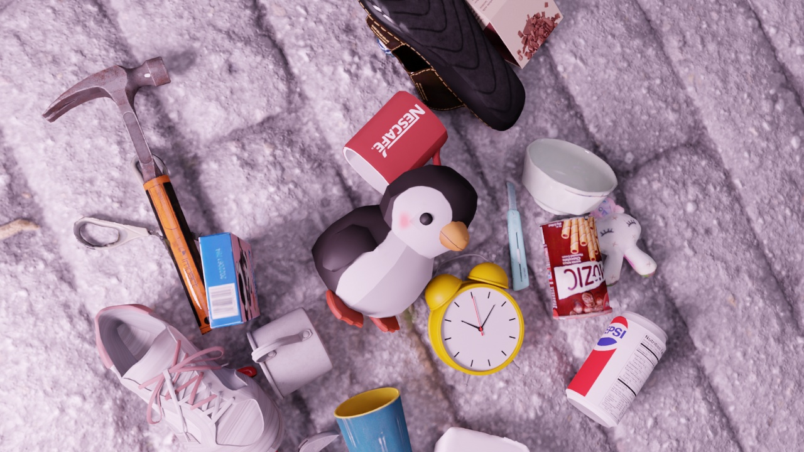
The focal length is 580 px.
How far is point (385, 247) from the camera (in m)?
0.563
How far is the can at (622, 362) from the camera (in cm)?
71.6
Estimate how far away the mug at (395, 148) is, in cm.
69.1
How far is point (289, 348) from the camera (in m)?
0.594
